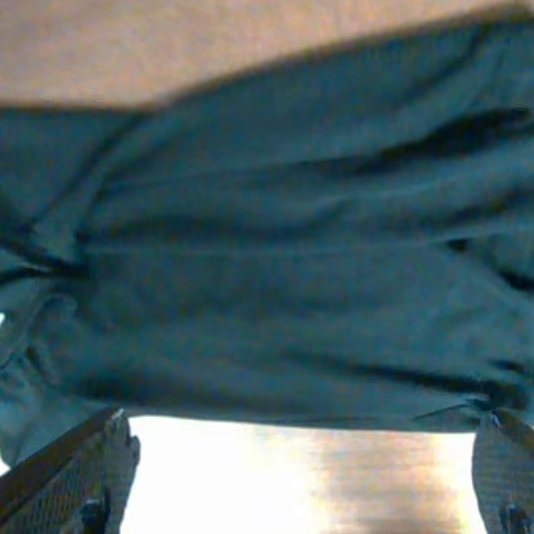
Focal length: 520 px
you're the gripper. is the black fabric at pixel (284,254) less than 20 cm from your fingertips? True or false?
False
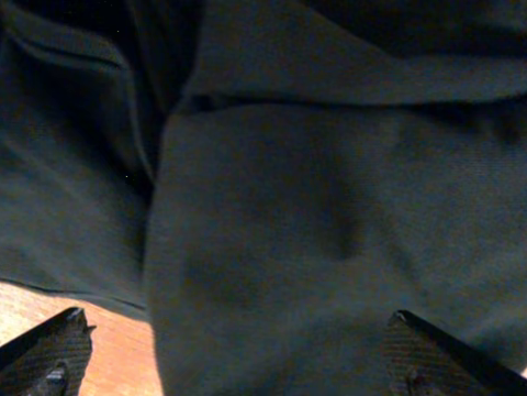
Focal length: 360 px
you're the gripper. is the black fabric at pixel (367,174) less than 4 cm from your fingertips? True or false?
False
